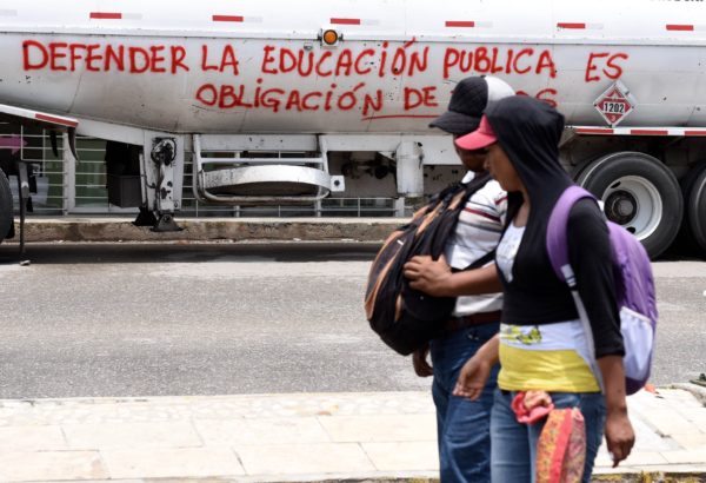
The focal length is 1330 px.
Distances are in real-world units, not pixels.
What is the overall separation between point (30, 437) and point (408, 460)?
165 centimetres

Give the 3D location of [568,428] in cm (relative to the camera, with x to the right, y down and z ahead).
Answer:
(55, 47, 336)

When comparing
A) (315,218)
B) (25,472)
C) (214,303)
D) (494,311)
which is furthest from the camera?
(315,218)

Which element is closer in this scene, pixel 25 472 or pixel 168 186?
pixel 25 472

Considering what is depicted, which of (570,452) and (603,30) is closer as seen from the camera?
(570,452)

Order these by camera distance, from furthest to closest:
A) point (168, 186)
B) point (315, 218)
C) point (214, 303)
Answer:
1. point (315, 218)
2. point (168, 186)
3. point (214, 303)

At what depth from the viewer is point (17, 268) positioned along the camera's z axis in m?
12.5

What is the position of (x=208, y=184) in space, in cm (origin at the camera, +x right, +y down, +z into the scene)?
(-142, -56, 1309)

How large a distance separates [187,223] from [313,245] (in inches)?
60.0

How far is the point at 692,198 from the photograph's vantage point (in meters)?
14.1

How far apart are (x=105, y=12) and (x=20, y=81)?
1042 millimetres

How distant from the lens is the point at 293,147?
13500mm

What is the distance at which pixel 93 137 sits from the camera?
1298 cm

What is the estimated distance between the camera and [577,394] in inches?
134

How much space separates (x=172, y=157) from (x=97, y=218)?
3289mm

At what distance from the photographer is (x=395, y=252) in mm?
4215

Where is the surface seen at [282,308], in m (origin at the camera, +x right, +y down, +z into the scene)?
(-0.54, 0.52, 10.30)

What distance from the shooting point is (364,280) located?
38.9 feet

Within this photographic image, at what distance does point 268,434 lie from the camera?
592 cm

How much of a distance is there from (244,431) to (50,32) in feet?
24.0

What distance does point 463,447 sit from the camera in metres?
4.03

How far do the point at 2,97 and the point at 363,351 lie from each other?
18.6 feet

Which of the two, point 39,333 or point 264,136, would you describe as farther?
point 264,136
